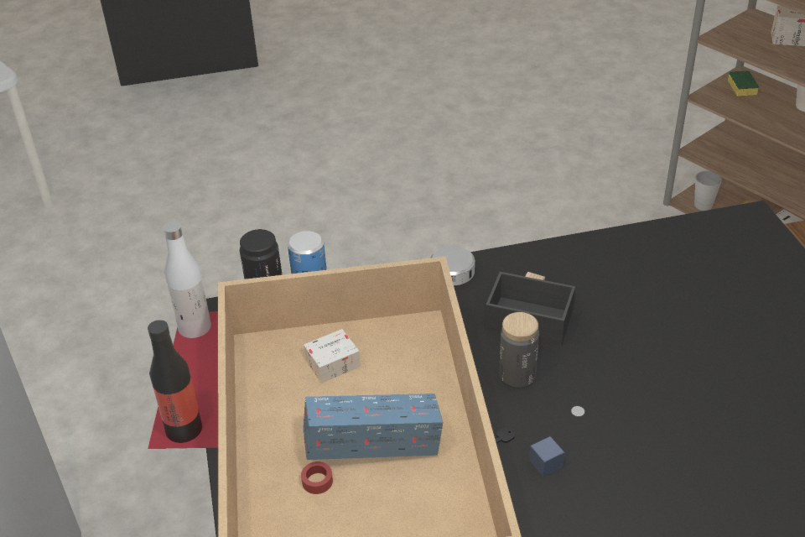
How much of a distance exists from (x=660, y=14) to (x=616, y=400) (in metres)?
2.752

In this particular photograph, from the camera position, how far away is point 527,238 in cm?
302.3

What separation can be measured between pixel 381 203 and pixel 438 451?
5.410 feet

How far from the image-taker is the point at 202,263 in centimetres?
298.2

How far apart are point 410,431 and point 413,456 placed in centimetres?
6.6

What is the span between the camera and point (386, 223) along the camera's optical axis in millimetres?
3099

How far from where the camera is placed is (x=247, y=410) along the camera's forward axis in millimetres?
1704

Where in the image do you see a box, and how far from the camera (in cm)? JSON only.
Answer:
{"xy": [332, 356], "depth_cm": 174.0}

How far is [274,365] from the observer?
1783mm

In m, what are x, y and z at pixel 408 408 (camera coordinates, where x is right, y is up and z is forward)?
(0.010, -0.217, 1.593)

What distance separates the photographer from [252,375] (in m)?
1.766

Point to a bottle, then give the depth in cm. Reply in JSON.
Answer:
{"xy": [184, 285], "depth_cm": 176.6}

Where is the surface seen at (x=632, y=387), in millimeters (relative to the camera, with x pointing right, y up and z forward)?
(387, -199, 1722)

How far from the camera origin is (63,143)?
3497 millimetres

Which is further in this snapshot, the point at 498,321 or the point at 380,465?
the point at 498,321

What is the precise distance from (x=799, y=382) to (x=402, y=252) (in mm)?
1458

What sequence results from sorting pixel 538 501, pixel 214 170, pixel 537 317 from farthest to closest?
1. pixel 214 170
2. pixel 537 317
3. pixel 538 501

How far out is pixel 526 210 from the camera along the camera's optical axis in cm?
312.8

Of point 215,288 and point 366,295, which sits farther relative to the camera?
point 215,288
